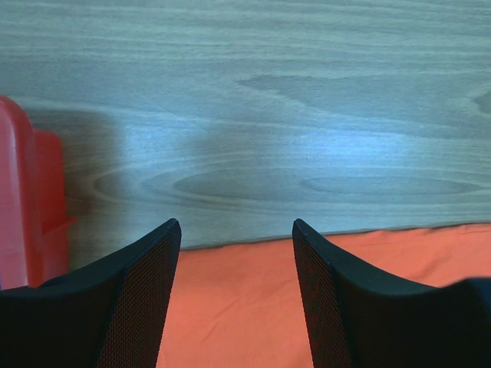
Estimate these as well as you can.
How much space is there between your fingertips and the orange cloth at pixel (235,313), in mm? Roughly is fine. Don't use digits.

one hundred twenty-one millimetres

